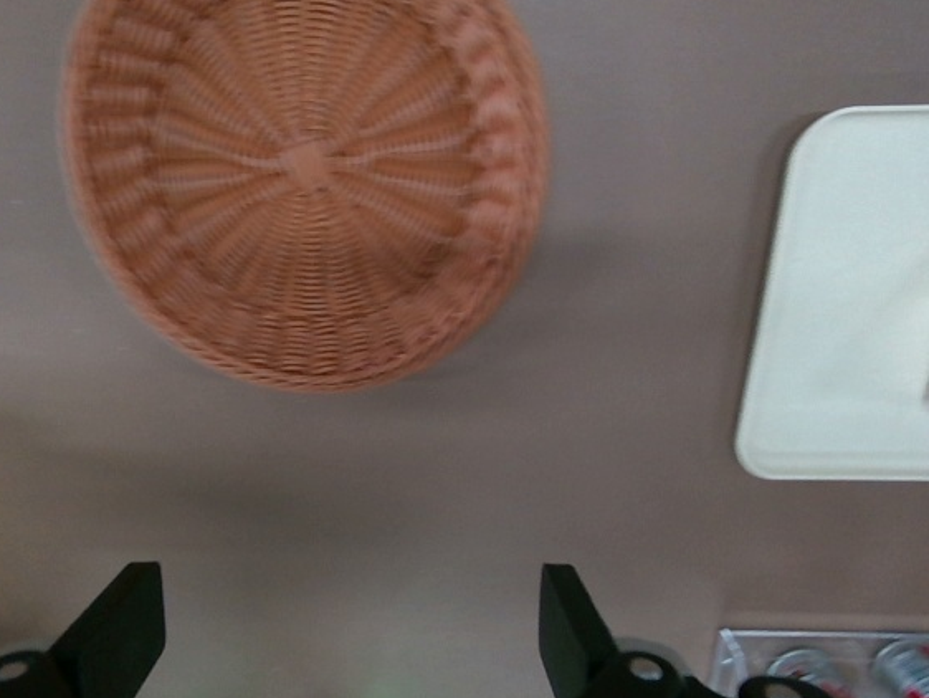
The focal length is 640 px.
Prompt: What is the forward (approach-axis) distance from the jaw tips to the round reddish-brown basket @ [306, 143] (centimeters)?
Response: Roughly 28.8 cm ahead of the tips.

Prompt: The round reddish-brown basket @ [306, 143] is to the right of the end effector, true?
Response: No.

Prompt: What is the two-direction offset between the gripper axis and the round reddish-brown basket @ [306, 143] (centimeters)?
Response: Move the gripper 5.1 cm to the left and 15.5 cm up.

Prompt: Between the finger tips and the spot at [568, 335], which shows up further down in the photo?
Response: The finger tips are further down in the photo.

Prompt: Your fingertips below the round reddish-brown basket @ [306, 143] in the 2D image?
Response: Yes.

